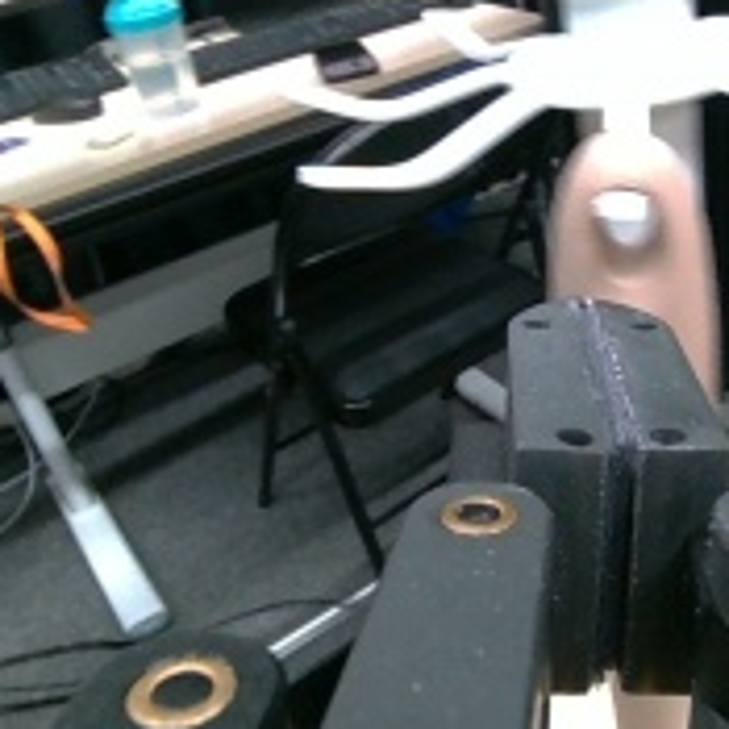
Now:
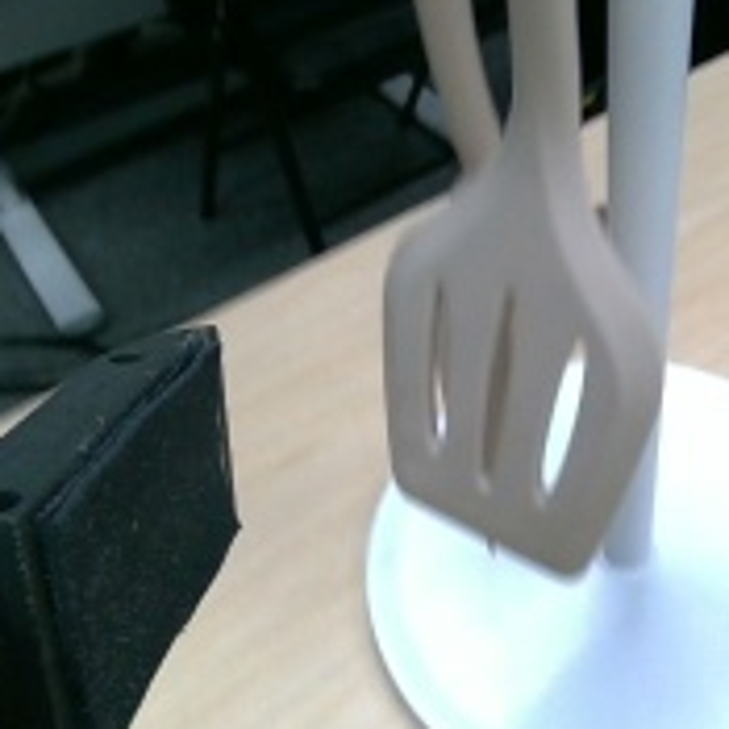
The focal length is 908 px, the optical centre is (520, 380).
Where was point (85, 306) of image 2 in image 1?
[151, 606]
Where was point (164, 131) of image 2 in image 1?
[223, 417]
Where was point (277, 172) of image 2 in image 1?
[328, 453]
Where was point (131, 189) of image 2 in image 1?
[193, 479]
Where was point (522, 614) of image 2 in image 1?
out of view
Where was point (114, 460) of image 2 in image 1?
on the gripper
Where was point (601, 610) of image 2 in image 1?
out of view
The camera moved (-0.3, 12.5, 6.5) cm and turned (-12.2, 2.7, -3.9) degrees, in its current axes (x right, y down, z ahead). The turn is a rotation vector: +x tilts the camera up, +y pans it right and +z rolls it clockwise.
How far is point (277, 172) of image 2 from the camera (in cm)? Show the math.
Match in image 1: (328, 453)
Lens distortion: small
With the camera's turn undone = (328, 453) rotated by (12.2, -2.7, 3.9) degrees = (283, 244)
Disparity in y = 244 - 172 = 72 px
Pixels from centre = 244 - 380 = -136 px
Depth = (focal length × move down - pixels from centre × move ahead) / disparity = (908 × 12.5 - (-136) × 6.5) / 72 = (11350 - (-884)) / 72 = 12234 / 72 = 169.9 cm
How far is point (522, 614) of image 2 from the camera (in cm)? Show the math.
Match in image 1: out of view, so can't triangulate
Estimated depth ≈ 34.9 cm
